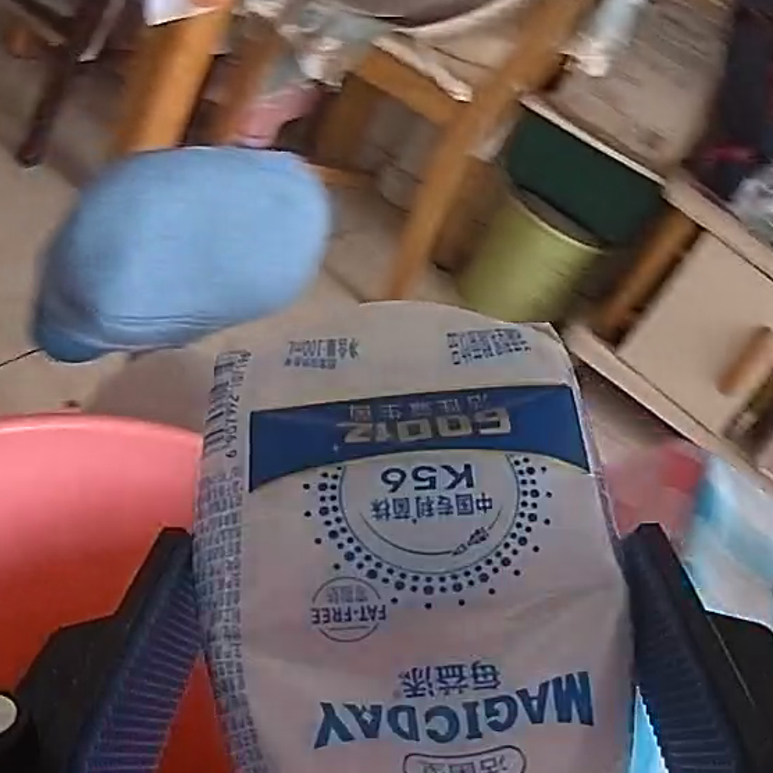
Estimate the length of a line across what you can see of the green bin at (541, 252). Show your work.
True size ≈ 21.6 cm
Opposite edges: (478, 242), (572, 299)
Size in pixels = √((572 - 478)² + (299 - 242)²) = 110 px
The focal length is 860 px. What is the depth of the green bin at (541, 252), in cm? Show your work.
Distance from the camera = focal length · true size / size in pixels = 860 · 21.6 / 110 = 168.9 cm
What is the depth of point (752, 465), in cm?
146.6
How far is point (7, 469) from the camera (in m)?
0.226
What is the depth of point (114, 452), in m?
0.248
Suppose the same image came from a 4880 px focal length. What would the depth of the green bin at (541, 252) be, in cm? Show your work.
Distance from the camera = focal length · true size / size in pixels = 4880 · 21.6 / 110 = 958.3 cm
